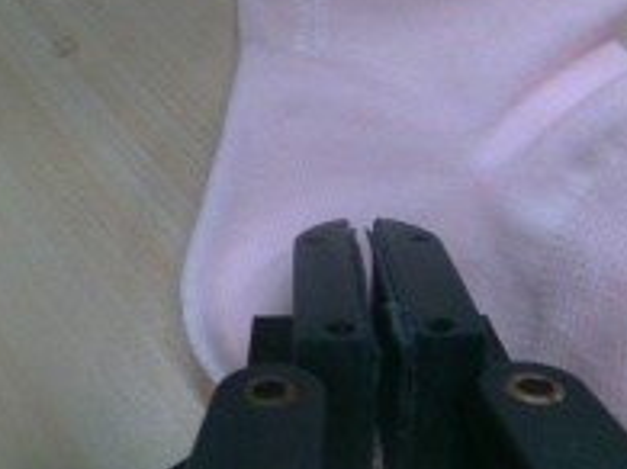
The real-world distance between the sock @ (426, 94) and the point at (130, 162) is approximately 5.9 cm.
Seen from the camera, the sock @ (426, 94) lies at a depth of 13.3 cm.
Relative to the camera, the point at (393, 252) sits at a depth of 8.8 cm.
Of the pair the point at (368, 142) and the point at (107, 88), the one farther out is the point at (107, 88).
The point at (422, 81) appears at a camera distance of 13.6 cm.
